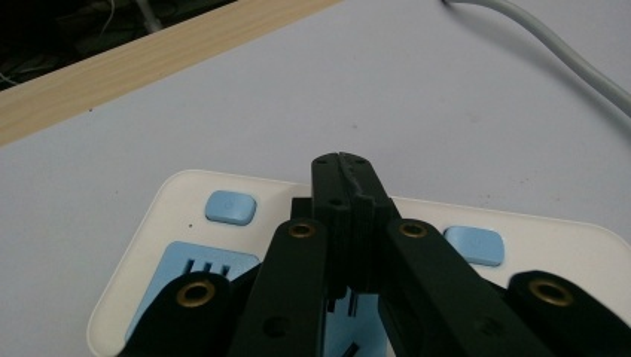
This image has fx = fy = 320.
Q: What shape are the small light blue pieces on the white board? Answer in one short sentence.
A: They are rectangular with rounded corners.
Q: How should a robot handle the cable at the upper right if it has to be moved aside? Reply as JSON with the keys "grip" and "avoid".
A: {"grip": "hold it gently around its outer sheath", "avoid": "pulling hard, kinking or pinching it"}
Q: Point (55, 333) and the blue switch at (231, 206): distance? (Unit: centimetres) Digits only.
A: 8.9
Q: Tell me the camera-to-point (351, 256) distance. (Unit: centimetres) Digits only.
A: 8.1
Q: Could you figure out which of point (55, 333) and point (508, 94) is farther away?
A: point (508, 94)
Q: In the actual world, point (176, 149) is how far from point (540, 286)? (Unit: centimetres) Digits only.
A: 17.2
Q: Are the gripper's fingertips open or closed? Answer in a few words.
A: Closed, tips together.
